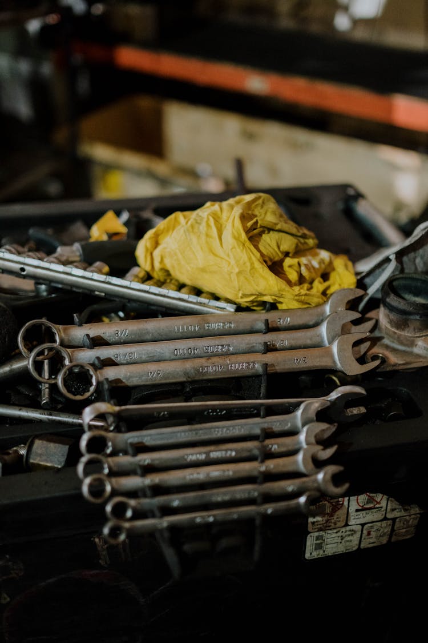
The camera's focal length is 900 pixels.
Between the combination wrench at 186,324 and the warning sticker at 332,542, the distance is 8.1 inches.
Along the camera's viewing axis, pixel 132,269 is 31.3 inches out.
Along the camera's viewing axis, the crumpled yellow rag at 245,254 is 28.6 inches out.
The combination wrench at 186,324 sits 28.3 inches from the camera.
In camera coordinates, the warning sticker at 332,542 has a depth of 28.0 inches.
